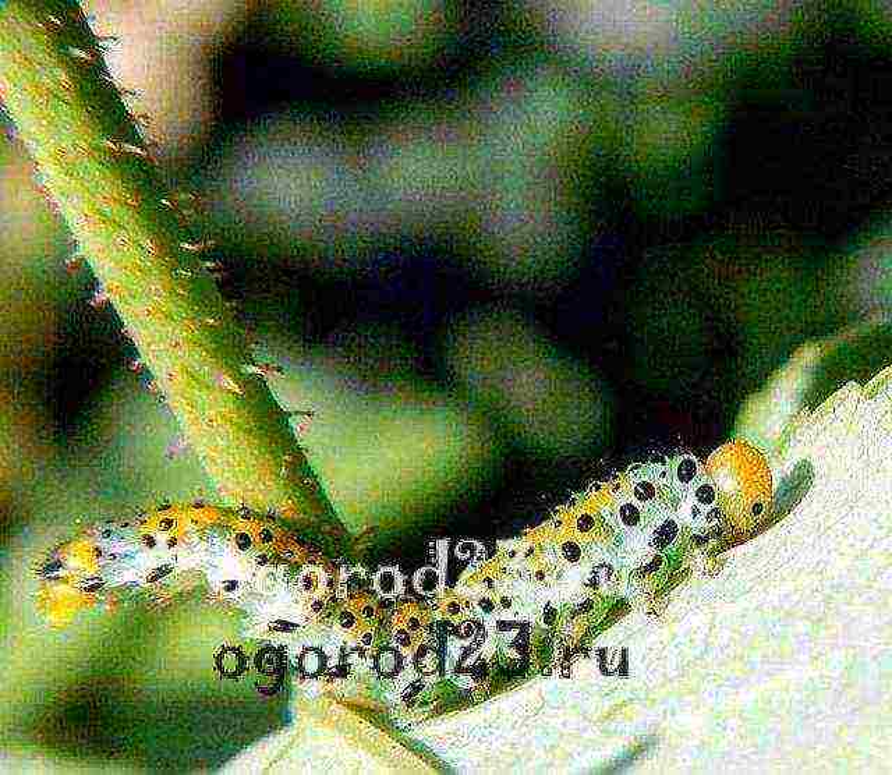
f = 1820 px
Prompt: Is the caterpillar at column 450, row 619 out past 7cm from the camera? Return a boolean.
Response: False

Prompt: Camera-to-point at column 67, row 595 range? I need it in centimeters. Reply in plain English.
Response: The point at column 67, row 595 sits 4.1cm from the camera.

Prompt: Can you tell how far the point at column 137, row 195 is from the camera? I need it in centimeters. Reply in plain English.
Response: From the lens, the point at column 137, row 195 is about 3.5cm away.

Prompt: Taking depth into account, what's the distance between the point at column 272, row 417 and the caterpillar at column 450, row 619? I need it in centimeters. Reply in plain English.
Response: The distance separating the point at column 272, row 417 and the caterpillar at column 450, row 619 is roughly 0.8cm.

Prompt: Determine the distance from the point at column 137, row 195 to the point at column 67, row 595. I need it in centimeters. Reply in plain English.
Response: distance from the point at column 137, row 195 to the point at column 67, row 595 is roughly 1.1cm

Prompt: Tell me how far into the scene the point at column 272, row 417 sits, measured from the camera. I need it in centimeters. Reply in plain English.
Response: Along the camera's viewing axis, the point at column 272, row 417 is 3.7cm out.

Prompt: If I'm looking through this camera, how far away is the point at column 372, row 644? I need it in centimeters. Reply in plain English.
Response: The z-distance from the camera to the point at column 372, row 644 is 4.0cm.

